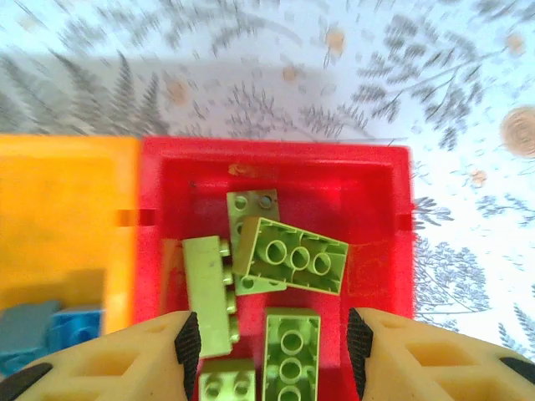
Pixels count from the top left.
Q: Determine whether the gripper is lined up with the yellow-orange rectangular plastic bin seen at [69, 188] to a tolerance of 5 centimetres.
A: Nope.
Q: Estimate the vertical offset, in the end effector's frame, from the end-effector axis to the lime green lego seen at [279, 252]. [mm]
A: It's 30 millimetres down in the gripper's frame.
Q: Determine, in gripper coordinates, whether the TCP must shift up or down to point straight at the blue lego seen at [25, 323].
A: Go down.
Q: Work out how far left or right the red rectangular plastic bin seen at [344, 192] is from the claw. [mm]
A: Should be 48 millimetres to the right.
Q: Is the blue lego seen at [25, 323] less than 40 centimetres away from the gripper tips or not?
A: Yep.
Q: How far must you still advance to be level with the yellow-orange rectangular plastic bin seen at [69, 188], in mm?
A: I'd say 119 millimetres.
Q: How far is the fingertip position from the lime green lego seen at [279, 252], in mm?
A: It measures 87 millimetres.
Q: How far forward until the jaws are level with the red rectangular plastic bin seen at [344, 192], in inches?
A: 4.9 inches or so.
